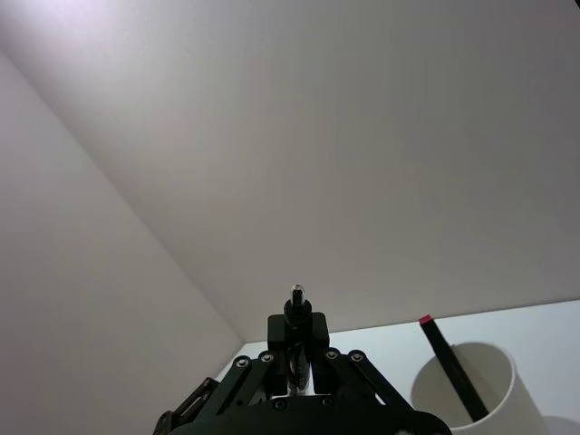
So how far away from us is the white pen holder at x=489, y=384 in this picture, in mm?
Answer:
296 millimetres
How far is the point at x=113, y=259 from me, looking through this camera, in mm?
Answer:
878 millimetres
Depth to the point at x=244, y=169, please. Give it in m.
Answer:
0.641 metres
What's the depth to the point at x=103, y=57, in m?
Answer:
0.681 metres
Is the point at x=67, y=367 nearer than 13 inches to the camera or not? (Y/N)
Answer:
N
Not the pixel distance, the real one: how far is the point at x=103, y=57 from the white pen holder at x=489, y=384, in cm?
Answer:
79.0 centimetres
